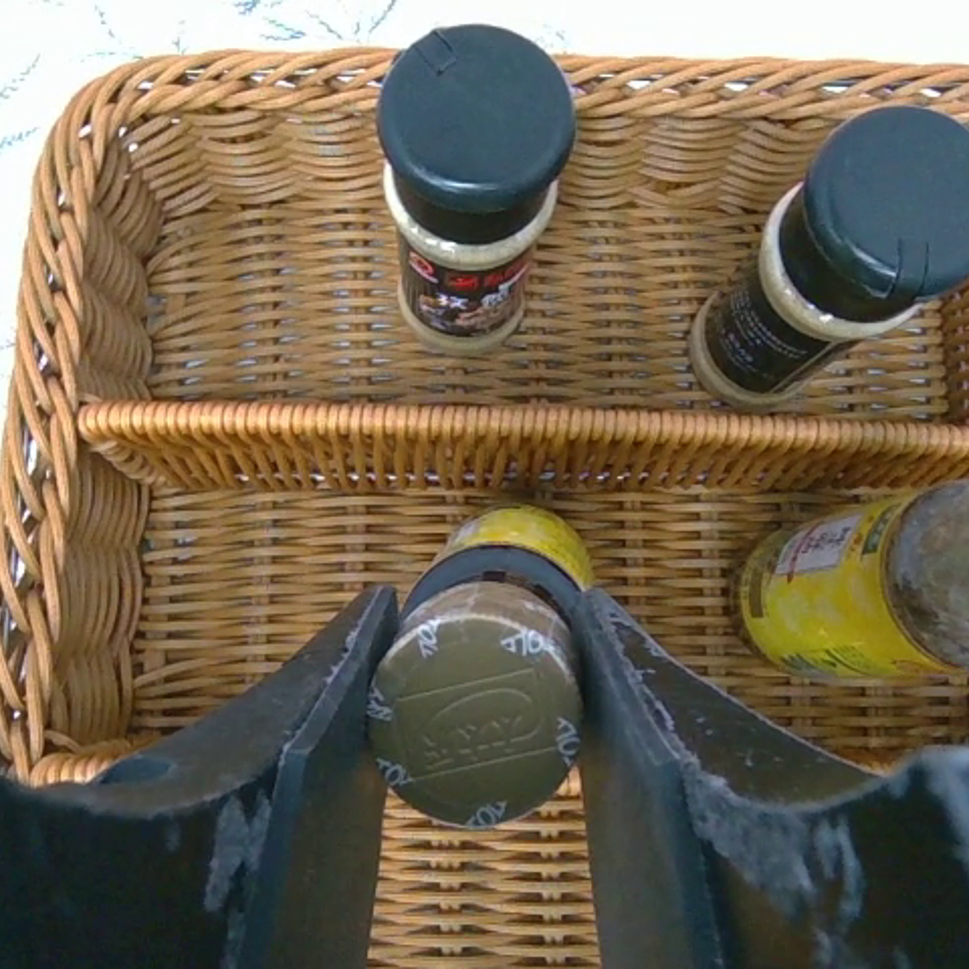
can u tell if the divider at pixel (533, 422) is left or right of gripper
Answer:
right
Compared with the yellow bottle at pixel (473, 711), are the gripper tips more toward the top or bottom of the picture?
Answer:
top
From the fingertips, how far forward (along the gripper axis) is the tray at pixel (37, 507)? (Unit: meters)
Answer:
0.054 meters
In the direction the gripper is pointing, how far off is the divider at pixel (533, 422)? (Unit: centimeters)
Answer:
7.3 centimeters
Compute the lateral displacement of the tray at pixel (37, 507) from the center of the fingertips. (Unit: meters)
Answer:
0.111 meters to the left
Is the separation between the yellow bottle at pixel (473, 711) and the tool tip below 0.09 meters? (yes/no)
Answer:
yes
